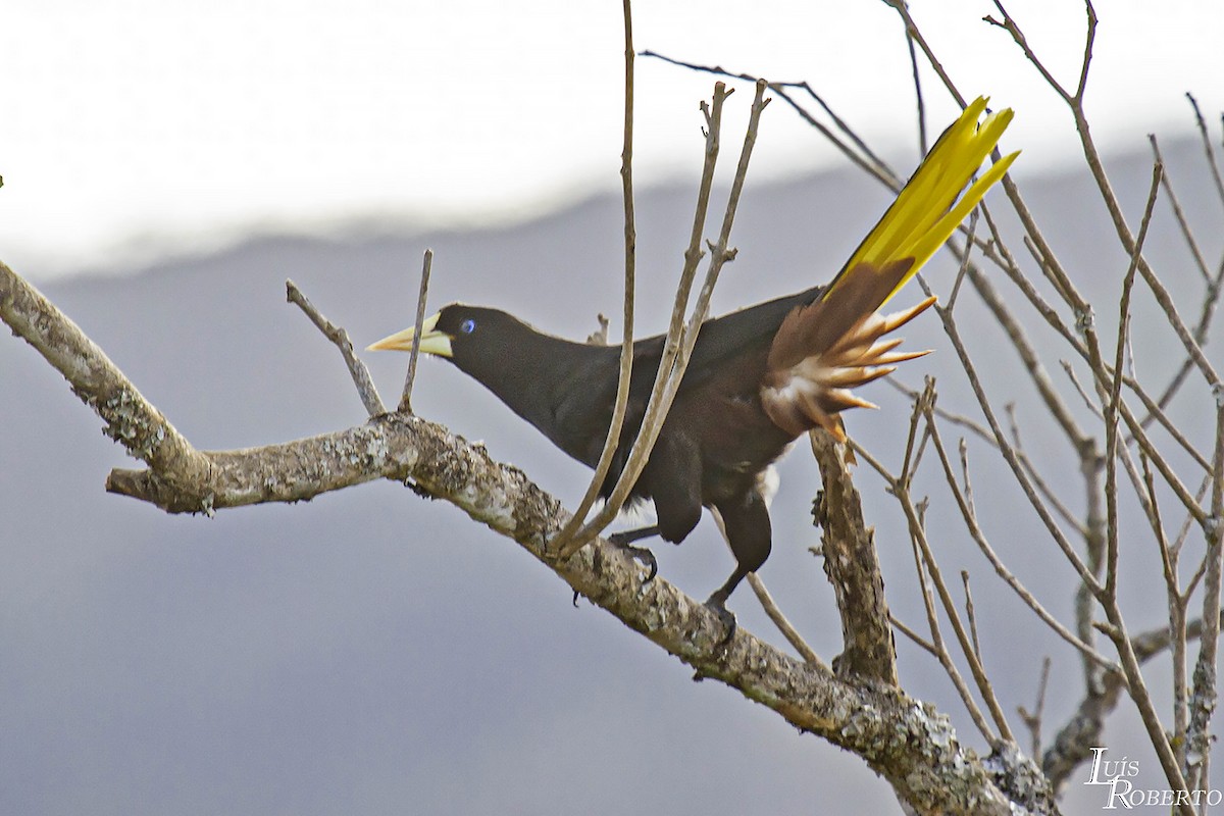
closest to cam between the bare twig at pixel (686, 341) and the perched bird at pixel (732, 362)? the bare twig
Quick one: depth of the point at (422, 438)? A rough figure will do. 0.79 meters
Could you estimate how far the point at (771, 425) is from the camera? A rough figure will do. 0.96 meters
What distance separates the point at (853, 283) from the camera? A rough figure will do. 0.90 meters
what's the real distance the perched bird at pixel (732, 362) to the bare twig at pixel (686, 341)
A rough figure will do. 0.24 meters
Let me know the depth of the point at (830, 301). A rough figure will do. 0.91 meters
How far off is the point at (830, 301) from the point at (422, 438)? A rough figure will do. 0.25 meters
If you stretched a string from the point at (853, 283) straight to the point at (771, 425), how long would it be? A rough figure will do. 0.11 meters
